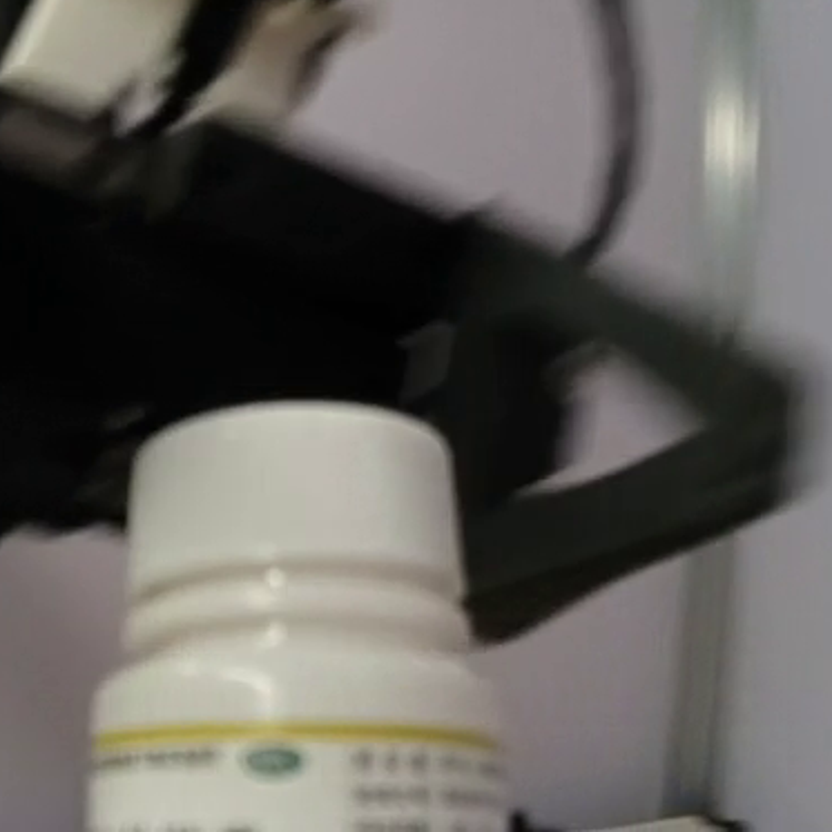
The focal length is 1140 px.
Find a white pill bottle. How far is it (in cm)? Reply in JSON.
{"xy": [300, 692], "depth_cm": 7.4}
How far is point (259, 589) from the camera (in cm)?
7.9
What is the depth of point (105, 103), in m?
0.188
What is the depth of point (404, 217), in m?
0.180
